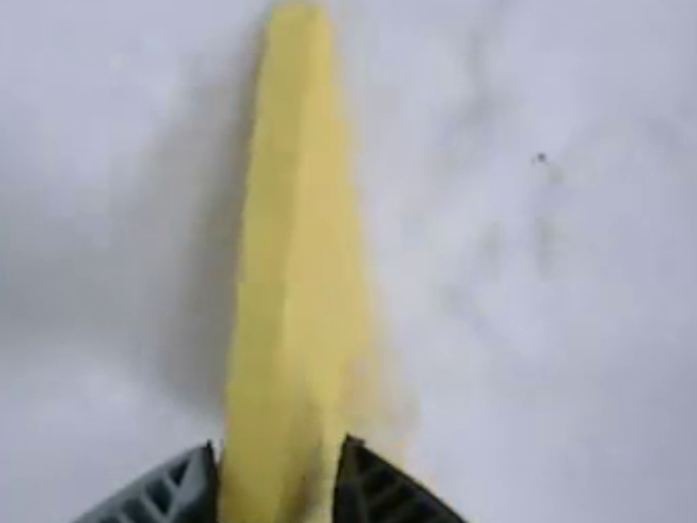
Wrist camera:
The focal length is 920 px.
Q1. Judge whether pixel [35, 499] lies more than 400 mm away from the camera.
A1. no

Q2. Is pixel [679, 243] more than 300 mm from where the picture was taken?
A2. no

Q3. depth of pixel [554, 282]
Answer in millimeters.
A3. From where the picture was taken, pixel [554, 282] is about 155 mm away.

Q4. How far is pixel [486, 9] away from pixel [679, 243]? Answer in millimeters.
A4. The segment joining pixel [486, 9] and pixel [679, 243] has a length of 51 mm.

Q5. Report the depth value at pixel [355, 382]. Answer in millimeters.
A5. In camera coordinates, pixel [355, 382] has a depth of 149 mm.

